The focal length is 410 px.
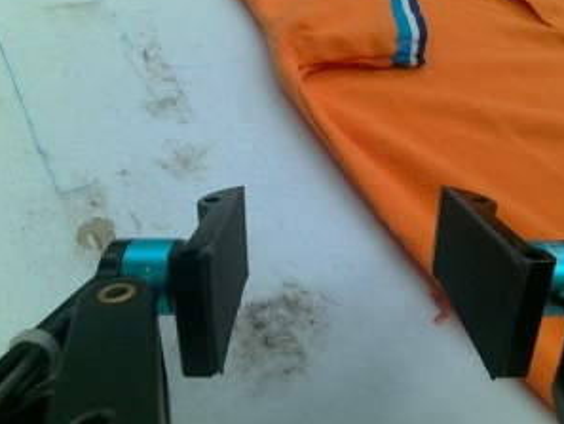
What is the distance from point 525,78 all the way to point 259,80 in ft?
0.477

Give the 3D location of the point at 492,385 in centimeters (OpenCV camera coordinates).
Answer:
(6.2, 5.1, 11.7)

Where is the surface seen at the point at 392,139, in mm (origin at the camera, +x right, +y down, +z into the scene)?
(47, -31, 173)

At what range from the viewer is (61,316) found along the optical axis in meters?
0.073

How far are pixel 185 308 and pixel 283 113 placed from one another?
12.8 centimetres

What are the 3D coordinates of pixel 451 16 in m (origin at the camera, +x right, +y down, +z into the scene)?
(0.108, -0.124, 0.255)

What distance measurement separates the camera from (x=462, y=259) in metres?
0.093

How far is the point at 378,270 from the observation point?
0.138 m

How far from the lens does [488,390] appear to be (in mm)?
116

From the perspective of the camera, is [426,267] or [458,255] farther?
[426,267]

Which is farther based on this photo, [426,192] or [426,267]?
[426,192]

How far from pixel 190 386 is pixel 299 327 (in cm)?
3.4

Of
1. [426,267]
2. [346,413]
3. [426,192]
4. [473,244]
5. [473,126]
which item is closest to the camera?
[473,244]

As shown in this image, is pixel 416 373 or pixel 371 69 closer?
pixel 416 373

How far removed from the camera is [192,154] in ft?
0.541

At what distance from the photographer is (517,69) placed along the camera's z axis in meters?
0.222

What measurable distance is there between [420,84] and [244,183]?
110mm

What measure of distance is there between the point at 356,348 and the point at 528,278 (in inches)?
2.47

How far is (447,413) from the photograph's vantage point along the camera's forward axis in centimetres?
11.2

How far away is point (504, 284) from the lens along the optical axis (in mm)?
76

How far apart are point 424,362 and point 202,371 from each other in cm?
7.2

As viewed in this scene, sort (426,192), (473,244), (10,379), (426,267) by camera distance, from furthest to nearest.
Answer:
(426,192)
(426,267)
(473,244)
(10,379)

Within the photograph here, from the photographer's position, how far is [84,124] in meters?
0.170
